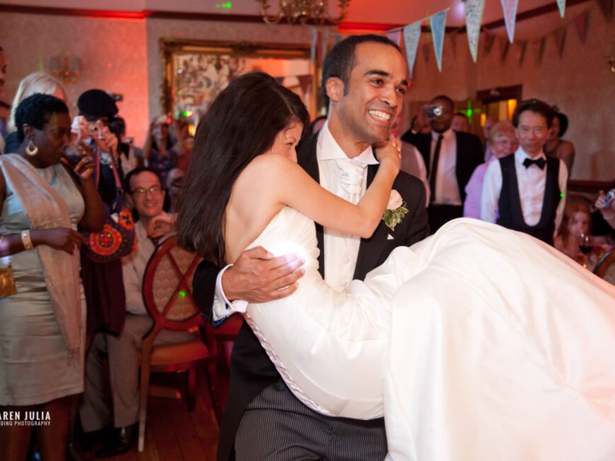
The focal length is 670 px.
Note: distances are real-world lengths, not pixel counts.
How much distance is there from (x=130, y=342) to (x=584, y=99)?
685 centimetres

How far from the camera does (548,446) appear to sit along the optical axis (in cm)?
160

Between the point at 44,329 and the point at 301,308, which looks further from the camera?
the point at 44,329

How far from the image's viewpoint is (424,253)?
6.10 feet

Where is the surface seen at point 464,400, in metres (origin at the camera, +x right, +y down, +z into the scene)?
(0.38, 0.41, 1.62)

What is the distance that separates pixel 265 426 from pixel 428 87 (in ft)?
31.3

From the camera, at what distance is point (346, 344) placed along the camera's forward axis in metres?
1.70

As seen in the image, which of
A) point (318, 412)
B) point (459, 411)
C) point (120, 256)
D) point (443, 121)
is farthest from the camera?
point (443, 121)

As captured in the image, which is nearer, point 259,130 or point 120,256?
point 259,130

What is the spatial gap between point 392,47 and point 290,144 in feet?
2.13

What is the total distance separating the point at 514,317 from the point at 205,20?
912 centimetres

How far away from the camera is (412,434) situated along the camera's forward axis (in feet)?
5.45

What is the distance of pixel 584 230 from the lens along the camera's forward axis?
464 cm

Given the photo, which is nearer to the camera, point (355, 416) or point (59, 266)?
point (355, 416)

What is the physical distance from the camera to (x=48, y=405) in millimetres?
3058

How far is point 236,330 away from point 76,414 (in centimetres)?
101

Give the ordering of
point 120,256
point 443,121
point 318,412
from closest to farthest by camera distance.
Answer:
1. point 318,412
2. point 120,256
3. point 443,121

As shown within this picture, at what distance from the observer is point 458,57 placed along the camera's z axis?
1081cm

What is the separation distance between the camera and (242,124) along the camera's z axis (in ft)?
6.31

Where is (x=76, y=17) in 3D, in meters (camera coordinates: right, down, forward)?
(-3.51, -3.24, 10.19)

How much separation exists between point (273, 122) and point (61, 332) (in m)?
1.67

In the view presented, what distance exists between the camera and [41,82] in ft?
11.6

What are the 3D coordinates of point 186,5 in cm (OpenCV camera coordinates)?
(-175, -324, 964)
